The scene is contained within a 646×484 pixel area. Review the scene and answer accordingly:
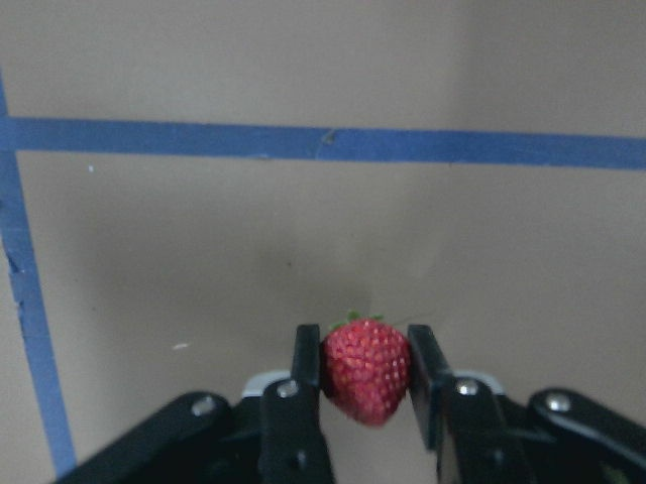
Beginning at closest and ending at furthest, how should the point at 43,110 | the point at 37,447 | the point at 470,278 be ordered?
the point at 43,110, the point at 470,278, the point at 37,447

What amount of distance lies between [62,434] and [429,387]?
0.15 meters

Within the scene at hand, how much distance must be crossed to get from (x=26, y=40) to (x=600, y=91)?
169 mm

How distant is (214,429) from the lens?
0.336 feet

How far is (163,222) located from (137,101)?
0.04 meters

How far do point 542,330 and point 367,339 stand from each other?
74 mm

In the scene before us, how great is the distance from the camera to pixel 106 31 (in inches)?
5.24

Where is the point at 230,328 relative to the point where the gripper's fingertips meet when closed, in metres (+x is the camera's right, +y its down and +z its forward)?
(-0.047, -0.007, 0.009)

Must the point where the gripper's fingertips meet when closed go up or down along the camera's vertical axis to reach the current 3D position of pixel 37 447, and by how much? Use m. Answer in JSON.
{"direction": "down", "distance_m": 0.043}

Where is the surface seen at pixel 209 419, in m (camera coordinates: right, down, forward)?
(-0.027, 0.039, 0.103)

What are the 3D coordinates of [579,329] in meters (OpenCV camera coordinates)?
(0.091, 0.033, 0.173)

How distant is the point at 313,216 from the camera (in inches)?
6.07

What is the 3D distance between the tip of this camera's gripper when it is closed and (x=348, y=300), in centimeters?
1.9

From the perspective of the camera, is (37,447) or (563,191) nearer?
(563,191)

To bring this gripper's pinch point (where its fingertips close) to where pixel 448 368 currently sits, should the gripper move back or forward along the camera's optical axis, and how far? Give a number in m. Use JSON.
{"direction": "back", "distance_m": 0.034}

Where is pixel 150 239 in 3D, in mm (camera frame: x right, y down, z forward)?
(-59, 0, 156)

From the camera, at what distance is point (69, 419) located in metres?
0.18

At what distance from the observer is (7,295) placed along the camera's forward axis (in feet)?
0.53

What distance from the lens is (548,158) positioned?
15.0cm

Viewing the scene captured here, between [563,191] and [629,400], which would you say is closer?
[563,191]

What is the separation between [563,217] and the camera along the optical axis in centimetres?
15.7

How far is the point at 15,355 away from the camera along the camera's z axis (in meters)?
0.17

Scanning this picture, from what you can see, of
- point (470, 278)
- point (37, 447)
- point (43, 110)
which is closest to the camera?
point (43, 110)

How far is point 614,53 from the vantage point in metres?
0.14

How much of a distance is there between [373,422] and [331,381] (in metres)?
0.02

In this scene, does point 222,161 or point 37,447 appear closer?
point 222,161

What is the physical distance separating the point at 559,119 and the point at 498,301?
6.4 centimetres
